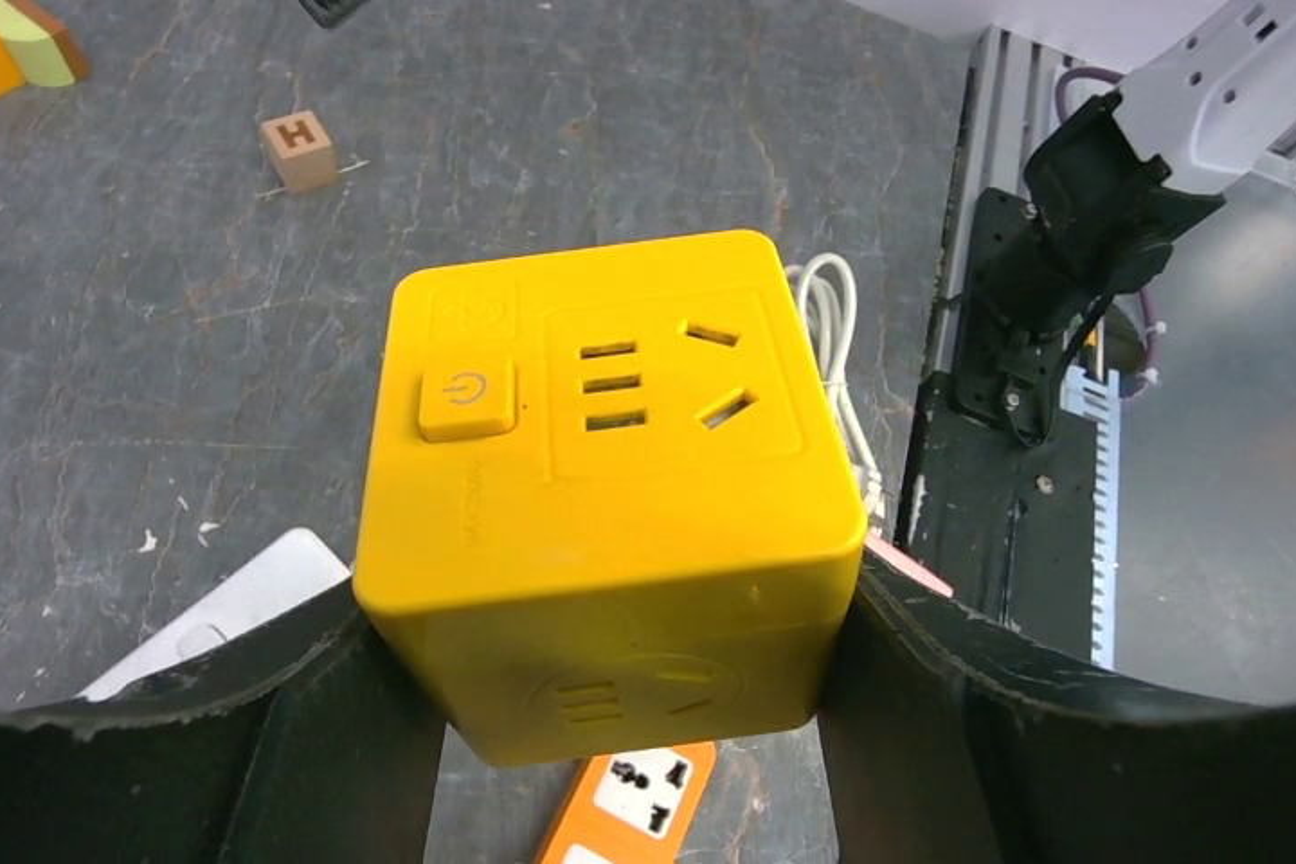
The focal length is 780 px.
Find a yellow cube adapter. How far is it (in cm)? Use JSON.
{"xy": [611, 521], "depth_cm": 8.9}
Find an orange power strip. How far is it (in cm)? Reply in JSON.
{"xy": [638, 791], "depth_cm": 32.4}
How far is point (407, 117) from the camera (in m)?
0.497
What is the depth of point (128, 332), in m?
0.399
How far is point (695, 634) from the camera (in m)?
0.095
